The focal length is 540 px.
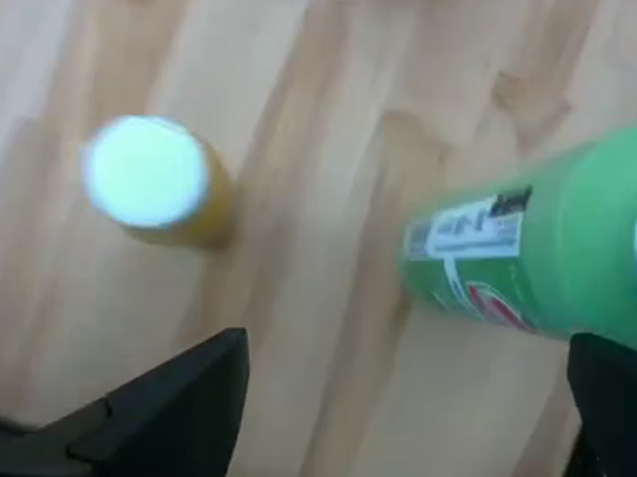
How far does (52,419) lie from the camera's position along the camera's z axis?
8.67 inches

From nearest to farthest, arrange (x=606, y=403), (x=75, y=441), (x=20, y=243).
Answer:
(x=75, y=441) → (x=606, y=403) → (x=20, y=243)

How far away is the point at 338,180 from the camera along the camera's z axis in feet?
0.767

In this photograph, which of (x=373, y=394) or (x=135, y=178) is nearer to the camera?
(x=135, y=178)

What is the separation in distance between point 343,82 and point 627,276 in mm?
161

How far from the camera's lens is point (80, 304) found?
0.730 feet

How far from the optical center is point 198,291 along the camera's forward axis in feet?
0.745

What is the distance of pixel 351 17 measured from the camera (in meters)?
0.236

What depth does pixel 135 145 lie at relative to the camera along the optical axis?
13.0 centimetres

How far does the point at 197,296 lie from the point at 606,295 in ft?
0.539

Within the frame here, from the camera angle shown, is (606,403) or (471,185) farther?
(471,185)

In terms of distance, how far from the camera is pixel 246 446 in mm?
227

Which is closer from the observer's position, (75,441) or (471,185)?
(75,441)

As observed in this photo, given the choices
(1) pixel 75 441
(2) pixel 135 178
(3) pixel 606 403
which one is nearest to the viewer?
(1) pixel 75 441

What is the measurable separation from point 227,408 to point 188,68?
0.171 m

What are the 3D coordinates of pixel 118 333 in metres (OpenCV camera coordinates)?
(-0.080, 0.039, 0.224)

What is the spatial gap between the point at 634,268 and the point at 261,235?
0.155 m

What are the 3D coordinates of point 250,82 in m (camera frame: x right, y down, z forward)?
(-0.028, -0.065, 0.231)

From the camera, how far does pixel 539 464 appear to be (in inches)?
9.40

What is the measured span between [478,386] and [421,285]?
0.208 feet

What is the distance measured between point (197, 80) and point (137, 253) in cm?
7.5

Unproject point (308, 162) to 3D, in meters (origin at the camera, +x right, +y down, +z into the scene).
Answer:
(-0.004, -0.032, 0.233)

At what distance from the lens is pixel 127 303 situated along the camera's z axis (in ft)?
0.735
